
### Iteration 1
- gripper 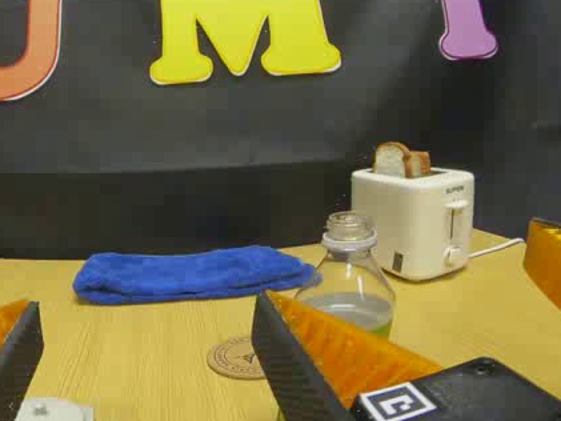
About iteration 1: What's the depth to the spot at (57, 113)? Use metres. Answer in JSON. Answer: {"answer_m": 0.630}
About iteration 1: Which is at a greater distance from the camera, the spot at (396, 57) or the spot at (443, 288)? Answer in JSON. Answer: {"answer": "spot at (396, 57)"}

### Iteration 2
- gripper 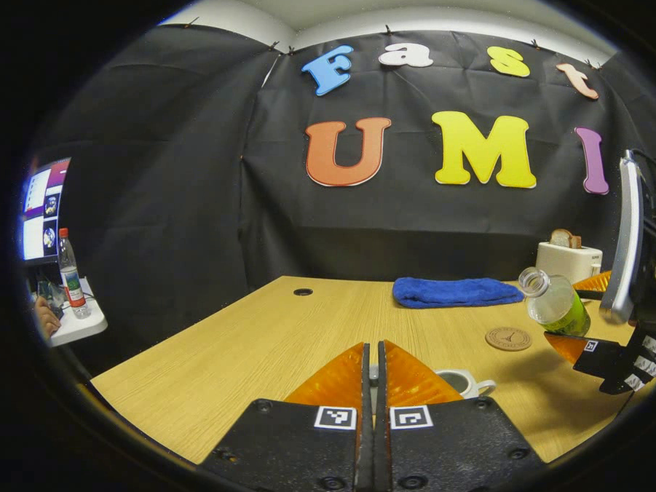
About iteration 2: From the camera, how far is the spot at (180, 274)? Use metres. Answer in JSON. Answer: {"answer_m": 0.663}
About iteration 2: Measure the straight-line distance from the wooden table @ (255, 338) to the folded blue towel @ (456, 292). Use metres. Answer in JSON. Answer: {"answer_m": 0.454}

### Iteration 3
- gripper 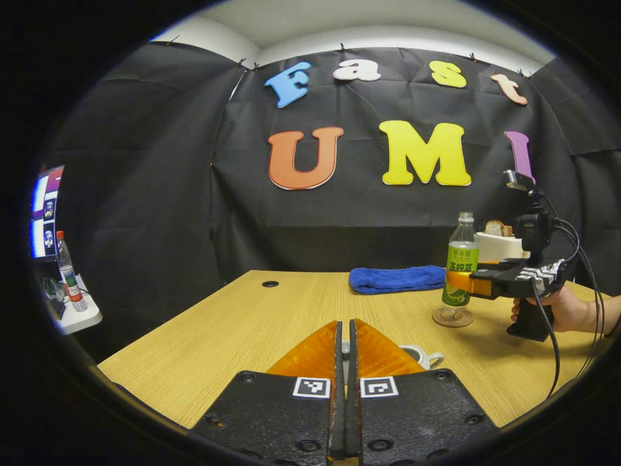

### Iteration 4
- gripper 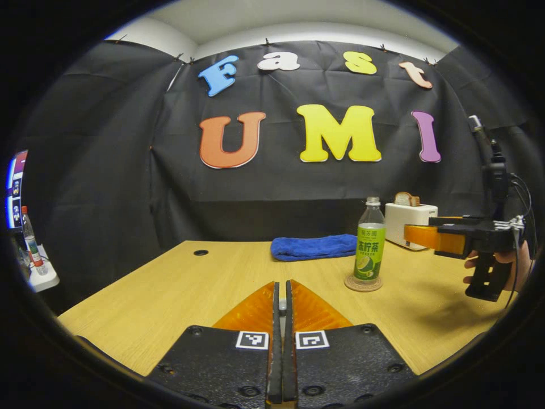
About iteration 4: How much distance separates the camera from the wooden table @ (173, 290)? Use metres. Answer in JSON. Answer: {"answer_m": 0.306}
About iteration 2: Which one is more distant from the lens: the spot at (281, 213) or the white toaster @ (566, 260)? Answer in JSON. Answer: {"answer": "spot at (281, 213)"}
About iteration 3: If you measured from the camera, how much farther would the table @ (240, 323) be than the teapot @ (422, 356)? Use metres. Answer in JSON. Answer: {"answer_m": 0.204}
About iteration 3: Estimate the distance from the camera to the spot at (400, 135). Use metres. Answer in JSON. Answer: {"answer_m": 0.623}
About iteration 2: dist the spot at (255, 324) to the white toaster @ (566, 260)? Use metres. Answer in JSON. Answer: {"answer_m": 0.707}
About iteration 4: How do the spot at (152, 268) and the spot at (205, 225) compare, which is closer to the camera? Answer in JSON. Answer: {"answer": "spot at (152, 268)"}
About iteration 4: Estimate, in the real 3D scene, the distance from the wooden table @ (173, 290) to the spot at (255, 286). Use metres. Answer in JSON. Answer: {"answer_m": 0.184}
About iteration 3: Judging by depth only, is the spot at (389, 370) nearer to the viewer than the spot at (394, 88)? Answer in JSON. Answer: {"answer": true}
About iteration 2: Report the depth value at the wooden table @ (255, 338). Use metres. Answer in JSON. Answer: {"answer_m": 0.360}
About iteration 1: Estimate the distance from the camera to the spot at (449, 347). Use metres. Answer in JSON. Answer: {"answer_m": 0.384}
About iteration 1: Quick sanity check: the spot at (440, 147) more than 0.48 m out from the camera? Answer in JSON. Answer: {"answer": true}
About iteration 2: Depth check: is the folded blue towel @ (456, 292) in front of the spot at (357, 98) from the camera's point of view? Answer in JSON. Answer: {"answer": true}
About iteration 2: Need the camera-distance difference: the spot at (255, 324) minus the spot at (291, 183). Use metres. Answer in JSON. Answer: {"answer_m": -0.367}
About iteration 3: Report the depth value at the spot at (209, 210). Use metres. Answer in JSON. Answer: {"answer_m": 0.799}
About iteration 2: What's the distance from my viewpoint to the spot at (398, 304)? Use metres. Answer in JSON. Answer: {"answer_m": 0.503}
